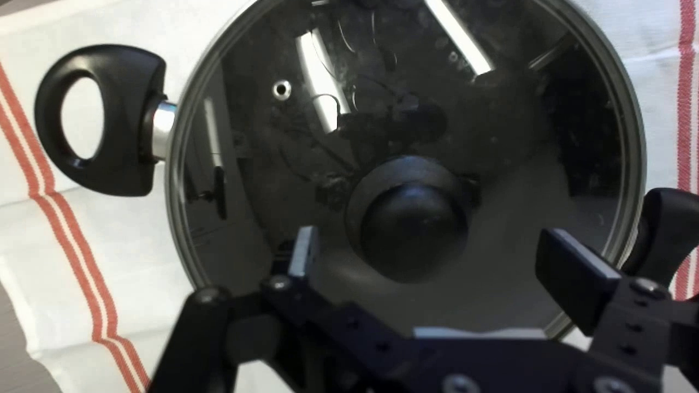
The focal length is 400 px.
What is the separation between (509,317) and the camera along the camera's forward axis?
0.684ft

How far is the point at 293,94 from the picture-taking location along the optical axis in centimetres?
18.9

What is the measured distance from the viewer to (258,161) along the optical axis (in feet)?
0.659

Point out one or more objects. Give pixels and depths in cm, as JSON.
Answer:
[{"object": "lid", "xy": [404, 130], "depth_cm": 18.8}, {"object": "handle", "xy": [130, 129], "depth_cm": 21.1}, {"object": "towel", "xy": [141, 246], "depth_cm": 34.4}]

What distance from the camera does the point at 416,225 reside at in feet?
0.524

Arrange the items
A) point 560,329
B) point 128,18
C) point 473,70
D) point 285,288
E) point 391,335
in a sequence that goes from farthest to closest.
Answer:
point 128,18 → point 560,329 → point 473,70 → point 285,288 → point 391,335

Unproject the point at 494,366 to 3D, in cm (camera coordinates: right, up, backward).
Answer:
(3.1, -3.7, -8.7)

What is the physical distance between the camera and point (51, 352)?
375 mm

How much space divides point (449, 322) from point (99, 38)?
1.021ft

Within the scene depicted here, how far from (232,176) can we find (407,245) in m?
0.099

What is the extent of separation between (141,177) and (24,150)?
17.6 cm

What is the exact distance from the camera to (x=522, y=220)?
7.89 inches

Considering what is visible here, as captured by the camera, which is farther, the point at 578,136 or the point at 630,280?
the point at 578,136

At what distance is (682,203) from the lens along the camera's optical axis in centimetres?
20.1

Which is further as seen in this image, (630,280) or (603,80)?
(603,80)

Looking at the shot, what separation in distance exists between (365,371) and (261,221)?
143 mm

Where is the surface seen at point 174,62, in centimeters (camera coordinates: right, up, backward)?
(-13.0, 10.1, -29.9)

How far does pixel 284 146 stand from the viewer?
0.644ft
